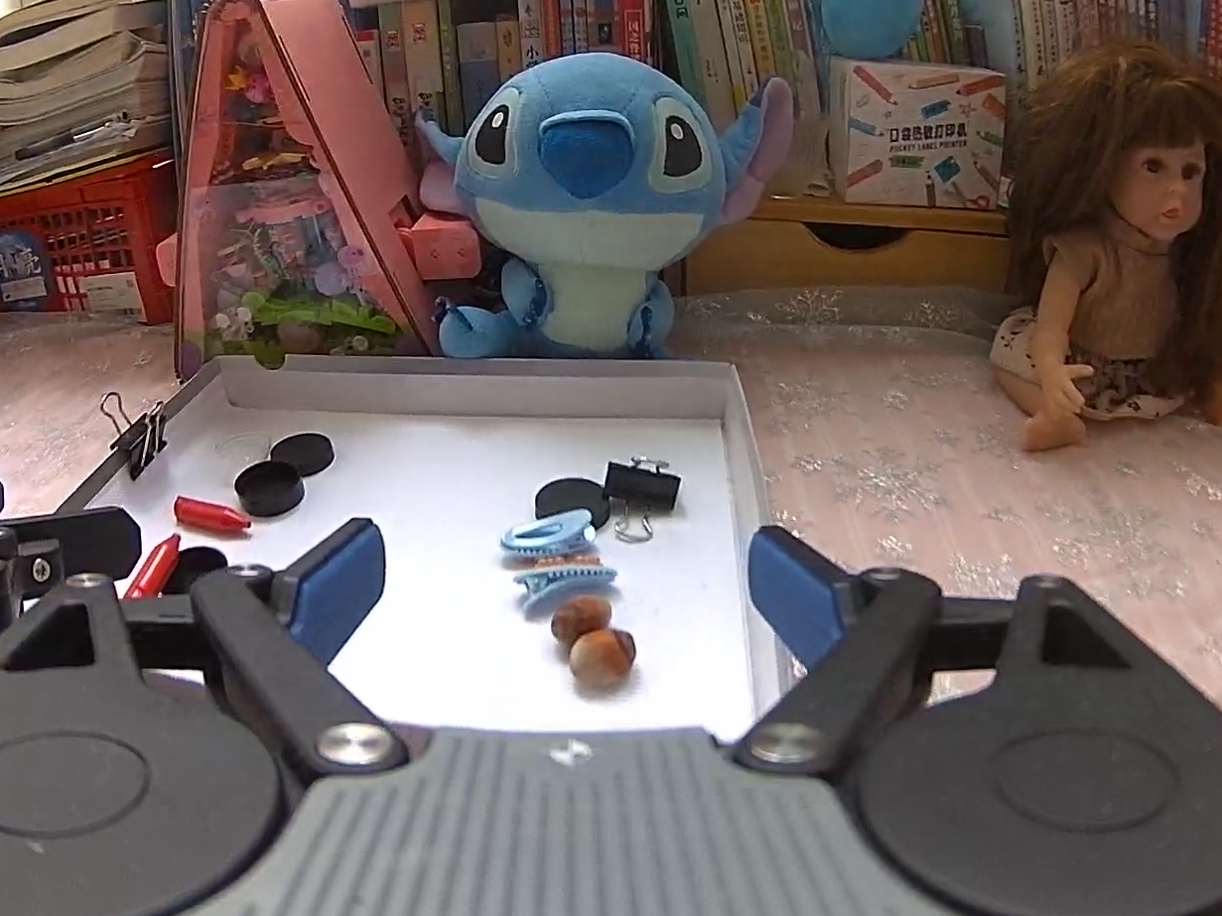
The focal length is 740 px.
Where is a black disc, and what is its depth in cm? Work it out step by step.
Pixel: (572, 502)
Edge pixels: (537, 493), (609, 506)
Apparent size = √((609 - 537)² + (506 - 493)²) = 73 px
Actual size ≈ 3.3 cm
Depth = focal length · actual size / apparent size = 740 · 3.3 / 73 = 33.5 cm
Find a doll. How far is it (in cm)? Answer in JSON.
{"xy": [1128, 277], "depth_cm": 35.1}
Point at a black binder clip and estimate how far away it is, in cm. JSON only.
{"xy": [641, 486], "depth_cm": 32.2}
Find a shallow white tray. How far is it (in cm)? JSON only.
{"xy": [741, 417], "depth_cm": 34.2}
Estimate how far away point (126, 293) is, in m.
0.520
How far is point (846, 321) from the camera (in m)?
0.467
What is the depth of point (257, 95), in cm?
36.7
